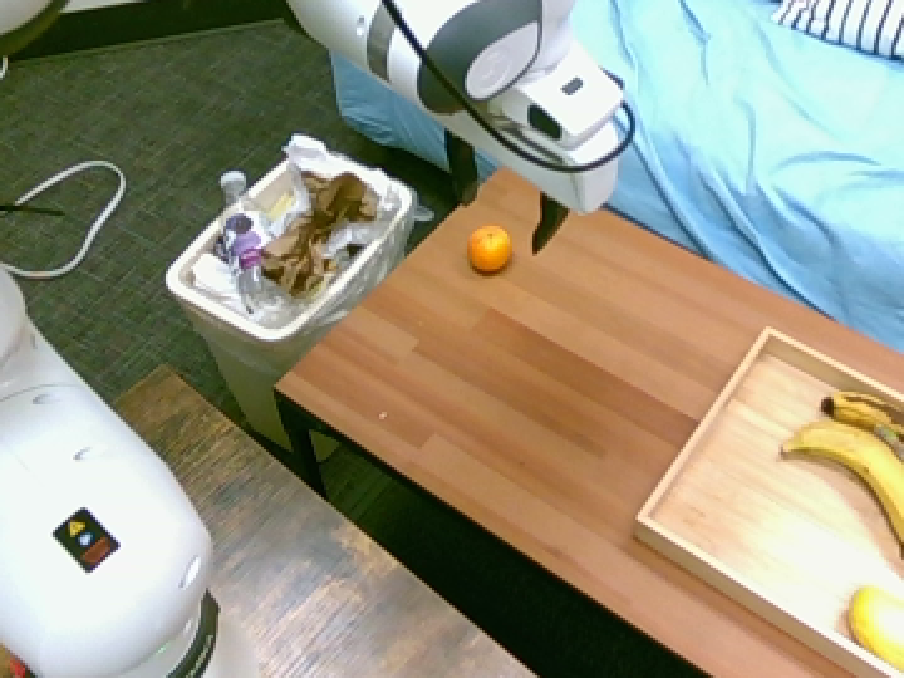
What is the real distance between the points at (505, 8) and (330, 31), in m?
0.126
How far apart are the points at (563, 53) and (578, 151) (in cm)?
7.5
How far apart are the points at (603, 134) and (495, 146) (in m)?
0.108
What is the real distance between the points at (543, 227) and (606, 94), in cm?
16.0
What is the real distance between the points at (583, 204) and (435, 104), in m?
0.198
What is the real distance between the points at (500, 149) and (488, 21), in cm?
21.5
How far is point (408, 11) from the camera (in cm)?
66.1
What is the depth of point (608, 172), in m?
0.815
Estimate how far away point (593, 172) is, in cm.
79.6
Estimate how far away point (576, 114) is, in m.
0.767
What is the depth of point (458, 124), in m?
0.882
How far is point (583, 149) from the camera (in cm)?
78.3
